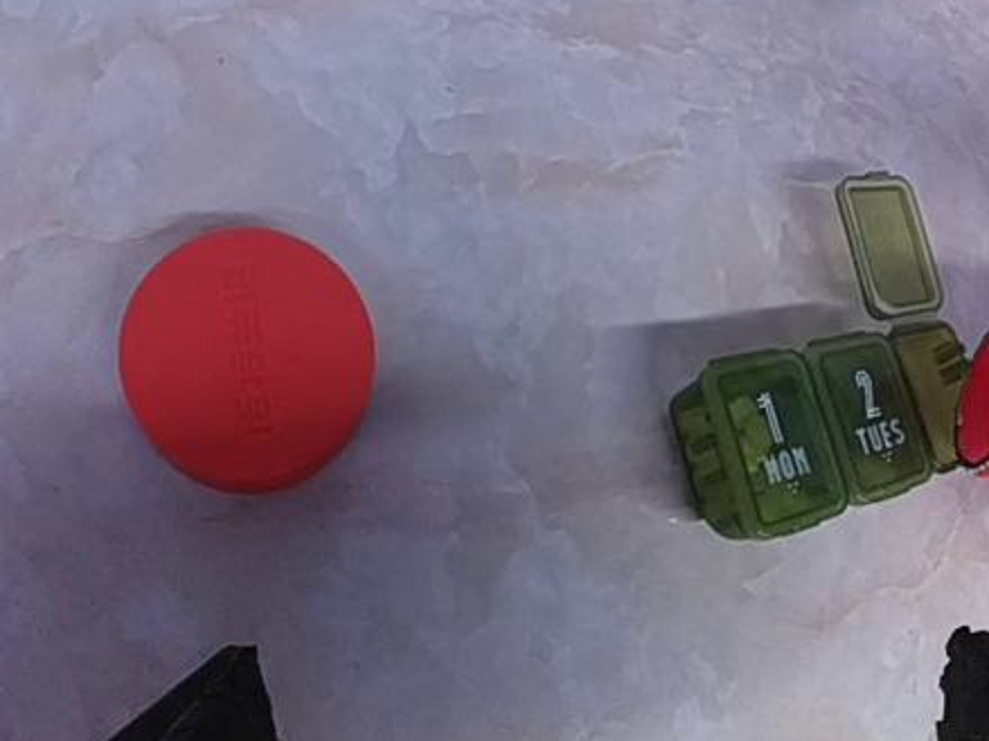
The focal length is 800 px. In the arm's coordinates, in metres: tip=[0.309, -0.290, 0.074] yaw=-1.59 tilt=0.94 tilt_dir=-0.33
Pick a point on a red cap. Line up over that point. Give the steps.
Red cap: at (246, 338)
Spot straight below the gripper: (479, 673)
Gap right in the image ≈ -0.053 m
Gap up in the image ≈ 0.060 m
Image right, in the arm's axes = (cos(yaw), sin(yaw)) = (cos(-1.59), sin(-1.59)) = (-0.019, -1.000)
Image up, in the arm's axes = (-sin(yaw), cos(yaw)) = (1.000, -0.019)
Move = gap right * image right + gap up * image up = -0.053 * (-0.019, -1.000) + 0.060 * (1.000, -0.019) = (0.061, 0.052) m
Goal = tip + move = (0.309, -0.290) + (0.061, 0.052) = (0.370, -0.238) m
Distance to move = sqrt(0.061^2 + 0.052^2) = 0.080 m
Already lined up (within 0.02 m)? 0.080 >= 0.02, so no
